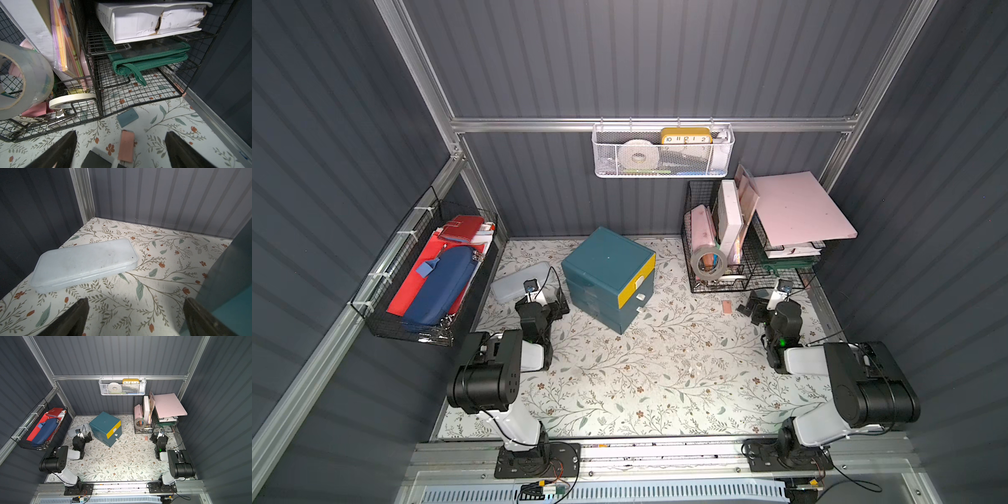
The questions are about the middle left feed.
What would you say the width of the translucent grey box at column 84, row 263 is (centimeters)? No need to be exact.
9
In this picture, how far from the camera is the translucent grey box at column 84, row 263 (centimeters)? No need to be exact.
21
